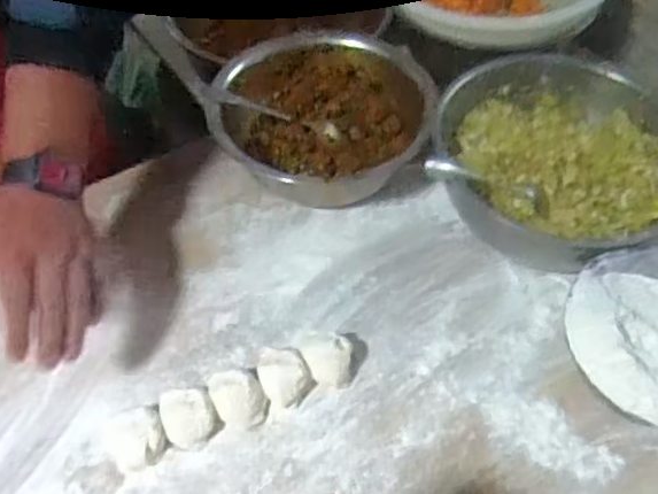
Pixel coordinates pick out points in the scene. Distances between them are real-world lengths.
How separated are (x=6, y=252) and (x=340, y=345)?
29.6cm

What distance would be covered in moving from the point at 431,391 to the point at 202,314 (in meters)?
0.245

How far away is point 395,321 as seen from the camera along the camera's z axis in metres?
0.719

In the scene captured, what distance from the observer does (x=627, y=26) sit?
3.097 feet

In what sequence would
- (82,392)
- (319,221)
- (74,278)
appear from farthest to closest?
1. (319,221)
2. (82,392)
3. (74,278)

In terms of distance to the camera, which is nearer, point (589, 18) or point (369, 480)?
point (369, 480)

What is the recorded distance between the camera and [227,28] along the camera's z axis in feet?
3.409

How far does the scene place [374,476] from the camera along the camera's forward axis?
0.617 metres

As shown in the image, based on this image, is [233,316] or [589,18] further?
[589,18]

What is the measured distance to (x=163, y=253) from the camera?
776mm

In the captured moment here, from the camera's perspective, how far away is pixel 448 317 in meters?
0.719

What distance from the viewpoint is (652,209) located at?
0.769 metres

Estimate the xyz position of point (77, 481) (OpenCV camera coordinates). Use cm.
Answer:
(-22.1, 20.6, 62.9)

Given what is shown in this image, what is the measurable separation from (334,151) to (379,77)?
112 millimetres

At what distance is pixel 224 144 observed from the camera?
0.784 m

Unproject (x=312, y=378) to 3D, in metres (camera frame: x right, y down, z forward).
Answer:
(-0.015, 0.124, 0.667)

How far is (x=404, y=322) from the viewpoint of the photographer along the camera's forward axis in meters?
0.717

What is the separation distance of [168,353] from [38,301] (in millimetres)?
154

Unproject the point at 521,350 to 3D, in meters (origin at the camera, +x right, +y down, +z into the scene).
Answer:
(0.192, 0.103, 0.691)

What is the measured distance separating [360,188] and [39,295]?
1.106 ft

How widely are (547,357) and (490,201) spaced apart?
0.191m

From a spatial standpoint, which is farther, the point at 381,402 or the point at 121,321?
the point at 121,321

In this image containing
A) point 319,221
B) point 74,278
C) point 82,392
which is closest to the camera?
point 74,278
